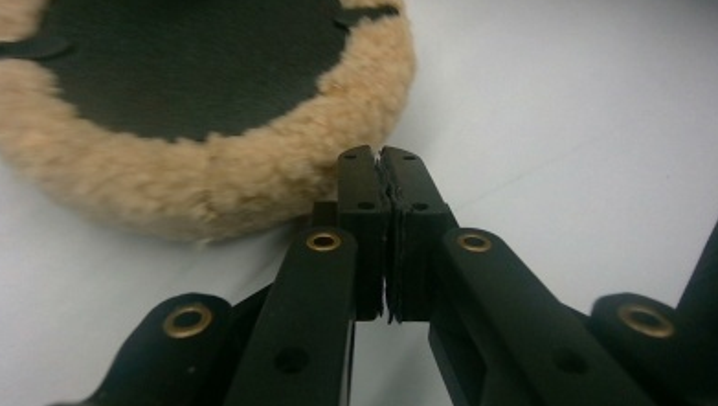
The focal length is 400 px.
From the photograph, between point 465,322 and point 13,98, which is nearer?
point 465,322

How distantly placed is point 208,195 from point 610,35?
0.600ft

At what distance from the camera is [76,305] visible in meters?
0.102

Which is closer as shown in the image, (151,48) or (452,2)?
(151,48)

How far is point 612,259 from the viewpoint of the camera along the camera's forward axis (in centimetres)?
12.4

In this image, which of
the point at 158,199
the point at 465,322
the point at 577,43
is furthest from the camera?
the point at 577,43

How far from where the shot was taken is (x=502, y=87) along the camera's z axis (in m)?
0.154

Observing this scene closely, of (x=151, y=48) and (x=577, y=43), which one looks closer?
(x=151, y=48)

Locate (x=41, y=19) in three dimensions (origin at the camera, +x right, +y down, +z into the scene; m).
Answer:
(-0.093, -0.054, 0.113)

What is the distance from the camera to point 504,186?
5.23 inches

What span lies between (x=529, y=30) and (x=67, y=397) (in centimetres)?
20.4

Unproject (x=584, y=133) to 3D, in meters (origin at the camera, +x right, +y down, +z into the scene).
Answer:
(0.083, -0.026, 0.148)

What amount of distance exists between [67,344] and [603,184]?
167mm

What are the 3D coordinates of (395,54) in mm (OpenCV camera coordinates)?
(10, -42, 112)

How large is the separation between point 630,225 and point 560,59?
7.5 centimetres

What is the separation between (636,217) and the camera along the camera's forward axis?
0.434ft

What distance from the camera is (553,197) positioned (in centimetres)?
13.3

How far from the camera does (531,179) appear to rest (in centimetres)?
13.6

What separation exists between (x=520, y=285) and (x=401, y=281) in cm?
2.4

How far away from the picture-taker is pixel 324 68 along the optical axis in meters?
0.111

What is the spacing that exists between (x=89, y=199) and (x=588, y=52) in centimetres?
18.9

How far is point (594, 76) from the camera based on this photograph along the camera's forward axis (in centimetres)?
16.3

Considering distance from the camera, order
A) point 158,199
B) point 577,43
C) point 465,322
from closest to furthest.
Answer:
point 465,322 < point 158,199 < point 577,43
